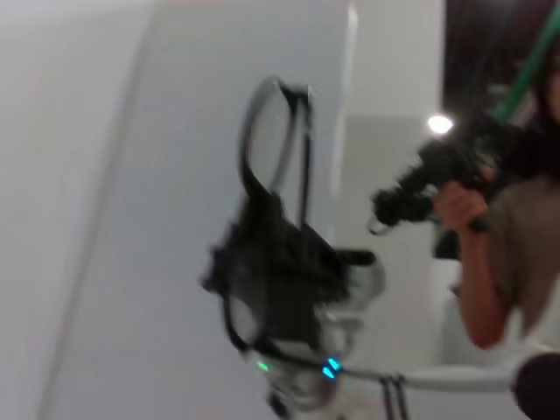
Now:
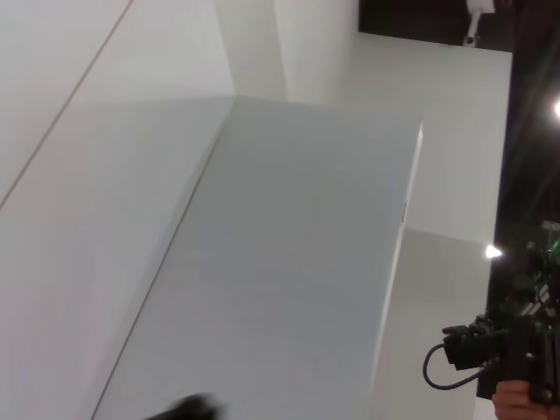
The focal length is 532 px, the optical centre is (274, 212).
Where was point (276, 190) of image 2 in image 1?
[207, 95]
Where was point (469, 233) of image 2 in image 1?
[411, 108]
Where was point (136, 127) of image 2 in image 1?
[39, 49]
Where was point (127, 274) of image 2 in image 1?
[68, 206]
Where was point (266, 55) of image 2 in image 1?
out of view
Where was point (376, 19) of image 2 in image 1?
out of view
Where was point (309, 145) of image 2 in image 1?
[233, 42]
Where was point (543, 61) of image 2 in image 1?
out of view
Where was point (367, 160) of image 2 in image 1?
[295, 49]
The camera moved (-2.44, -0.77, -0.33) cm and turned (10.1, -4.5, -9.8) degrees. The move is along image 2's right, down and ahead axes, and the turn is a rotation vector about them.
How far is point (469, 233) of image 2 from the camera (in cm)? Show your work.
In image 1: (411, 108)
Lens distortion: small
Corrected for the turn = (411, 108) rotated by (-10.1, 4.5, 9.8) degrees = (462, 230)
Parallax in x = 462 - 469 = -7 px, too small to triangulate
Depth ≈ 211.3 cm
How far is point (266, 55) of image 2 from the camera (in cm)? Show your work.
In image 1: out of view, so can't triangulate
Depth ≈ 132.8 cm
